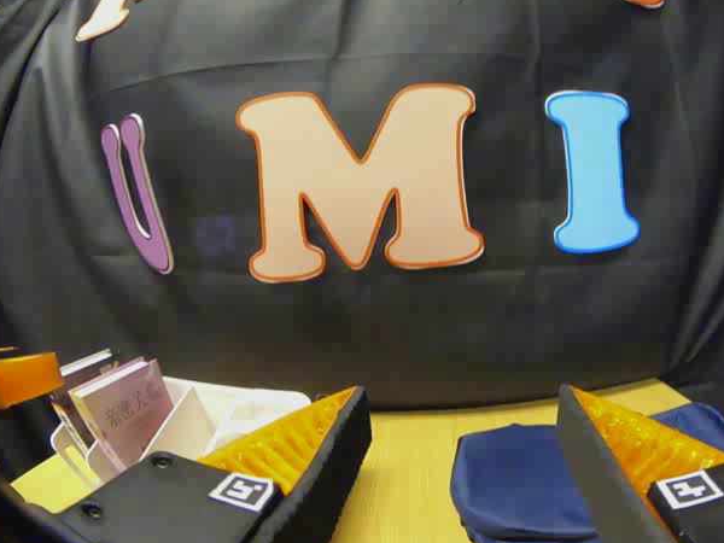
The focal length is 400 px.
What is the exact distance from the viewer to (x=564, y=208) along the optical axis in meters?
0.55

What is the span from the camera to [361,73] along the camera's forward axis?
52.4 cm

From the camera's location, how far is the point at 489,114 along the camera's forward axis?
51.8cm

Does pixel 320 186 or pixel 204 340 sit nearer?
pixel 320 186

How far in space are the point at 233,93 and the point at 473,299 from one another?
55.1cm

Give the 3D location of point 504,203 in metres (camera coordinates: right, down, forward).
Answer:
(0.220, -0.119, 0.559)

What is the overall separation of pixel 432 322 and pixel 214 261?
1.266ft

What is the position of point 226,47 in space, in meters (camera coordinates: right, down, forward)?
(-0.263, -0.404, 0.526)

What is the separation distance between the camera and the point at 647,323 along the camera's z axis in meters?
0.58

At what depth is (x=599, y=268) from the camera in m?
0.57

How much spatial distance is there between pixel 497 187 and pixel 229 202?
0.43 metres

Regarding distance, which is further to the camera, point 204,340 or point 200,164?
point 204,340

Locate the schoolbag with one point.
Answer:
(521, 495)

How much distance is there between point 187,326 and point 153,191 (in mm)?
280

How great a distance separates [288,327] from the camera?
65.7 cm

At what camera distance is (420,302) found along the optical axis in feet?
2.03

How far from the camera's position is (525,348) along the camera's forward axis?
2.042 feet

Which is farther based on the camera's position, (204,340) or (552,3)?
(204,340)
